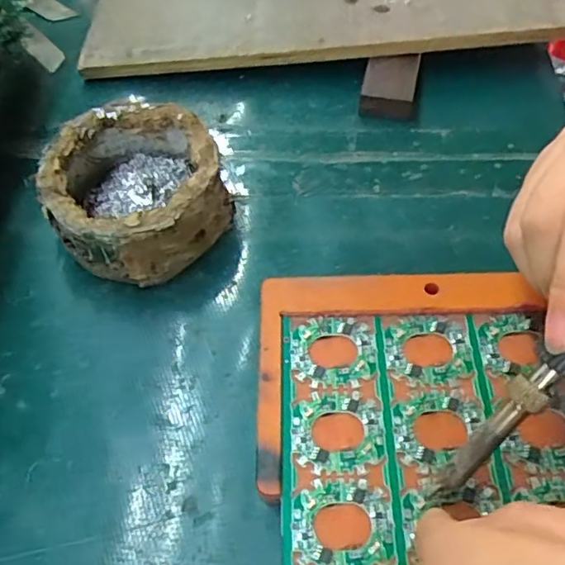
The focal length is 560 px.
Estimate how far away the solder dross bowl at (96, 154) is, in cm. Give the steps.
Opposite edges: (37, 197), (231, 197)
True span ≈ 9.5 cm
Apparent span = 231 - 37 = 194 px
Depth = focal length * true span / apparent span = 560 * 9.5 / 194 = 27.4 cm
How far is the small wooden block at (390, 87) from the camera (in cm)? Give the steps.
Opposite edges: (390, 56), (390, 119)
True span ≈ 3.7 cm
Apparent span = 119 - 56 = 63 px
Depth = focal length * true span / apparent span = 560 * 3.7 / 63 = 32.9 cm
